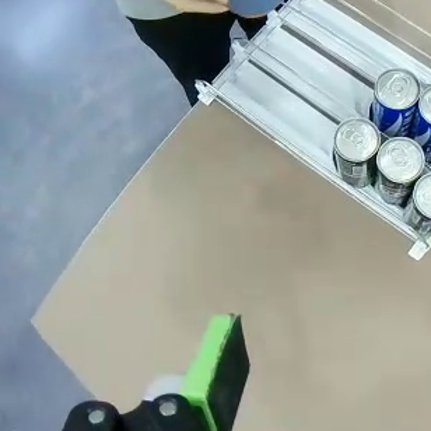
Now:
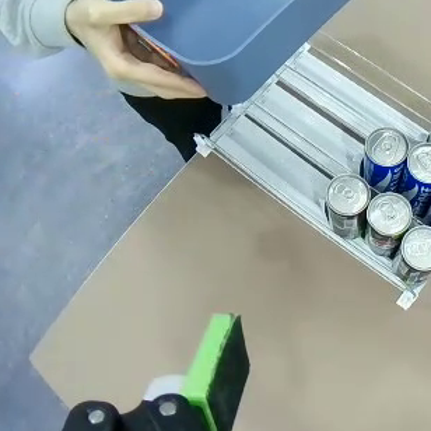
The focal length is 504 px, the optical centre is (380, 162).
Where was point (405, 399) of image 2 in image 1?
[417, 355]
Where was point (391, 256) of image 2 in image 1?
[402, 205]
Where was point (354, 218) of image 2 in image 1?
[364, 165]
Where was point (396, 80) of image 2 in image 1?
[406, 22]
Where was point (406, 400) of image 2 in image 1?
[419, 356]
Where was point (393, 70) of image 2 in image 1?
[403, 12]
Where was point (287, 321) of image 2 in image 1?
[295, 274]
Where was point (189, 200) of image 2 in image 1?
[191, 151]
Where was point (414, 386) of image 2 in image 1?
[427, 341]
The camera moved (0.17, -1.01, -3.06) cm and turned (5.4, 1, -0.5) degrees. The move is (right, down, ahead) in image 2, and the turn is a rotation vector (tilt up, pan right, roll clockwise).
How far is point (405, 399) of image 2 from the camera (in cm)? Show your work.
In image 1: (417, 355)
Lens distortion: too large to triangulate
Estimated depth ≈ 60.6 cm
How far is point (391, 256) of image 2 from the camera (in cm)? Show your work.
In image 1: (402, 205)
Lens distortion: small
With the camera's turn undone = (402, 205) rotated by (-5.4, -1, 0.5) degrees = (393, 253)
Parallax in y = 253 - 256 = -3 px, too small to triangulate
Estimated depth ≈ 65.7 cm
